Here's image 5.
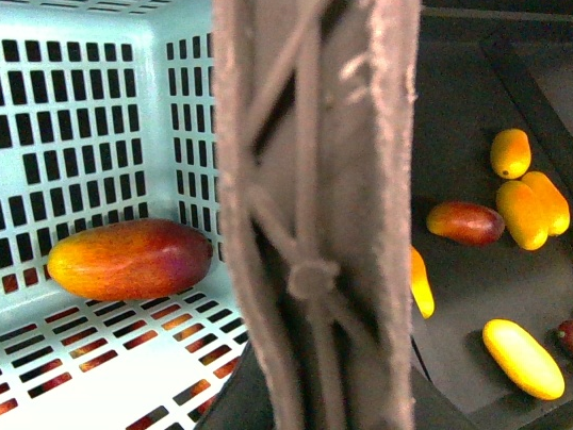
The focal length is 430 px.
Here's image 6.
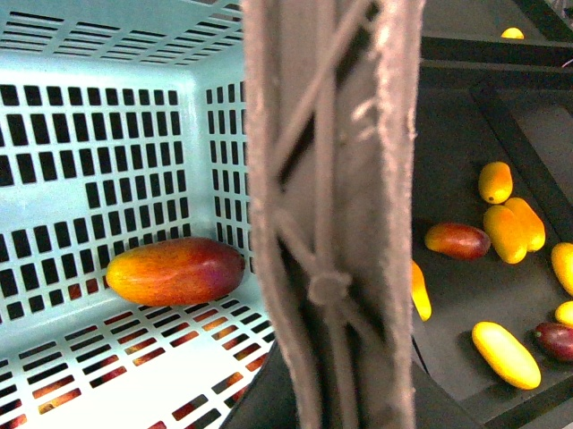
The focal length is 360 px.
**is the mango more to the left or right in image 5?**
left

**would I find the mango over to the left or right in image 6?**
left

